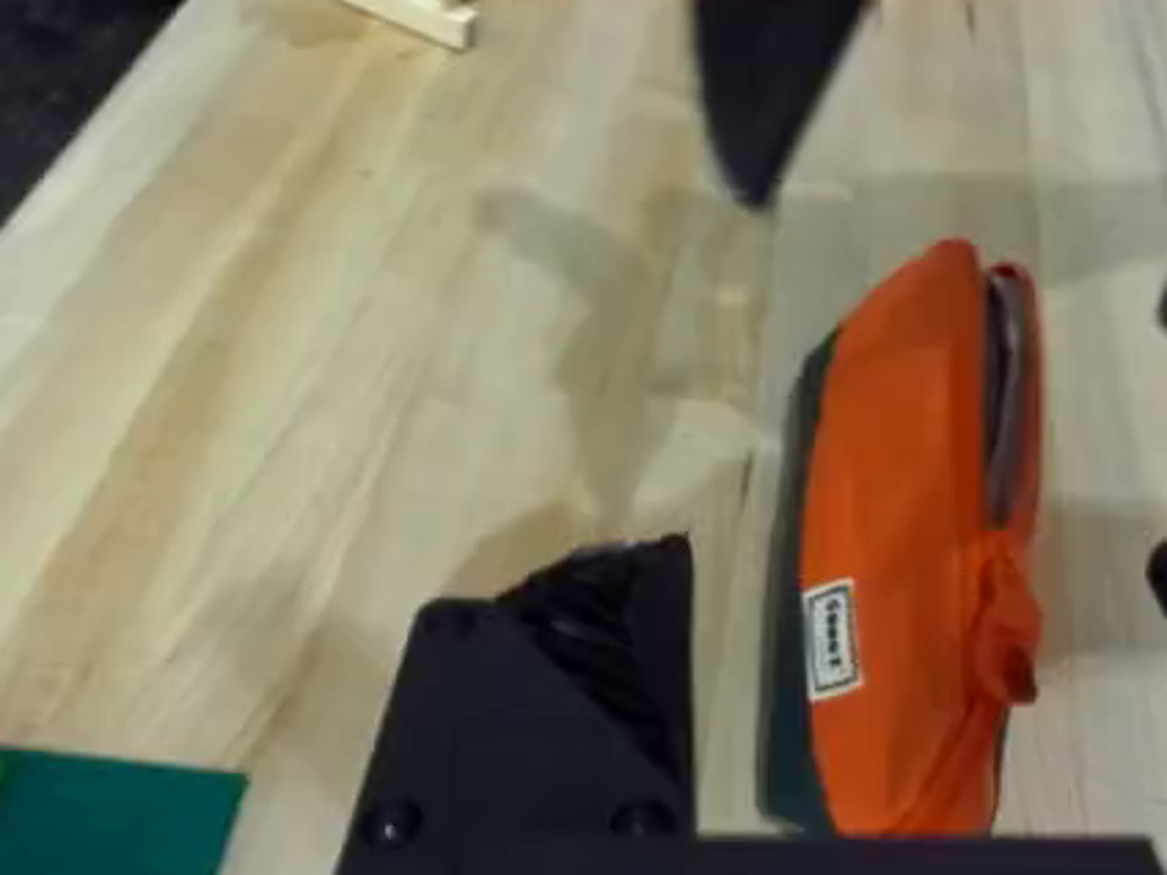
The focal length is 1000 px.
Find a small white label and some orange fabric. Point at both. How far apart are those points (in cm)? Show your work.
Small white label: pixel (835, 672), depth ≈ 31.2 cm
Orange fabric: pixel (904, 535), depth ≈ 30.3 cm
Gap across the image ≈ 4.8 cm
Depth gap = 31.2 - 30.3 = 0.9 cm
Total distance = sqrt(gap across the image^2 + depth gap^2) = sqrt(4.8^2 + 0.9^2) = 4.9 cm
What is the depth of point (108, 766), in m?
0.300
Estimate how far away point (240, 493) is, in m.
0.360
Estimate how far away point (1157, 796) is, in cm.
36.1
